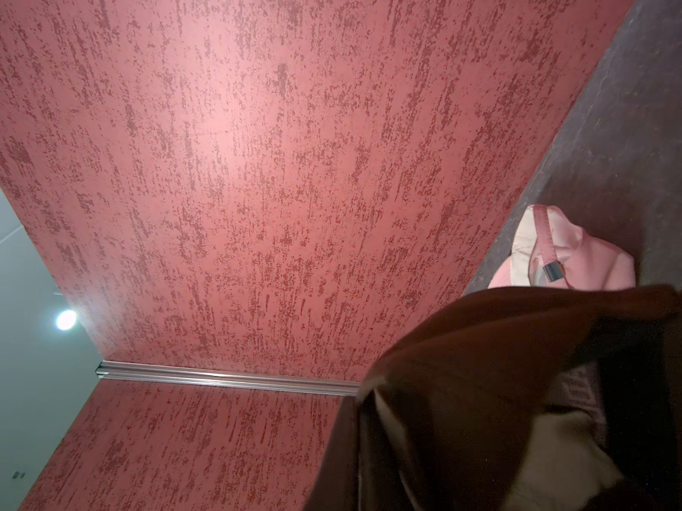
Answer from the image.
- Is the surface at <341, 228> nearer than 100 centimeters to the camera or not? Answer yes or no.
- Yes.
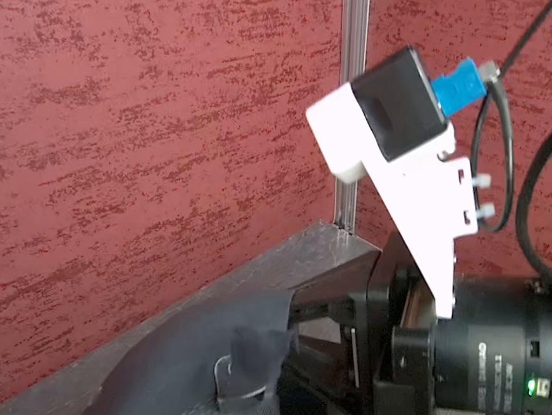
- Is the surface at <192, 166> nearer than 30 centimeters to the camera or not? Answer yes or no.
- No.
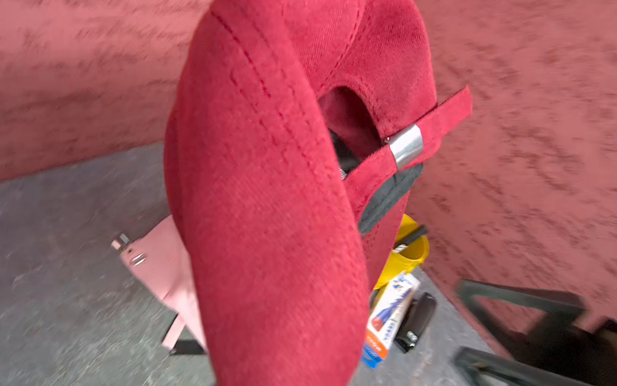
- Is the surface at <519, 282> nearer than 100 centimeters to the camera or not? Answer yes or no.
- Yes.
